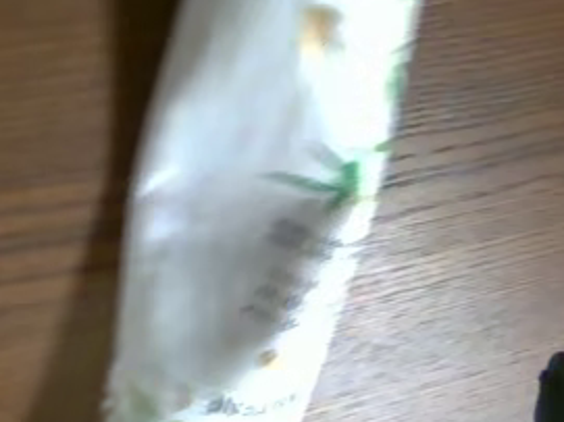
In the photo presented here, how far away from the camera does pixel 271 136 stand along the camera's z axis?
0.155 metres

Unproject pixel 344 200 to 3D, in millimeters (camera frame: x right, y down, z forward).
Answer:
(14, -3, 164)

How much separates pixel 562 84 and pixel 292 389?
0.132m

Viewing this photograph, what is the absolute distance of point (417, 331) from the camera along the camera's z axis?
248mm

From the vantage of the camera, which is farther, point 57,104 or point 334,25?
point 57,104

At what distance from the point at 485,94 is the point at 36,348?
0.515 ft

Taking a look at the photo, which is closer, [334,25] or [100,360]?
[334,25]

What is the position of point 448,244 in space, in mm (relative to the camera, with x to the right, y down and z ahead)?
(55, 11, 237)

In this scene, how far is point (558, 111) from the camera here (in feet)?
0.759

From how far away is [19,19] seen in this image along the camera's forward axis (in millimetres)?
156

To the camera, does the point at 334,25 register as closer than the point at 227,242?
Yes

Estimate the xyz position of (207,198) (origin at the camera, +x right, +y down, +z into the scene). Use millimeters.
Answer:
(-19, -3, 164)

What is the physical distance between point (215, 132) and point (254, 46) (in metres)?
0.022

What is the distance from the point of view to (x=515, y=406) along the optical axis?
11.16 inches

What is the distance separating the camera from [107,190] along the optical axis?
18.3 centimetres

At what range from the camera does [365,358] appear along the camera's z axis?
0.799ft

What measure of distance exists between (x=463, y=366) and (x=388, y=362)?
0.033 meters

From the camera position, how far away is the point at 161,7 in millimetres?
168

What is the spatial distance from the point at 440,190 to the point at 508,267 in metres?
0.047

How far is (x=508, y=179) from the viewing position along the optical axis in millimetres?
235

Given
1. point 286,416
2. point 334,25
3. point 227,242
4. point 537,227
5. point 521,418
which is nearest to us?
point 334,25

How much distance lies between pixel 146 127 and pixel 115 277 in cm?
4.6

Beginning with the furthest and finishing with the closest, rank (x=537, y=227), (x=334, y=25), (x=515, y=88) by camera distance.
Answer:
(x=537, y=227) → (x=515, y=88) → (x=334, y=25)
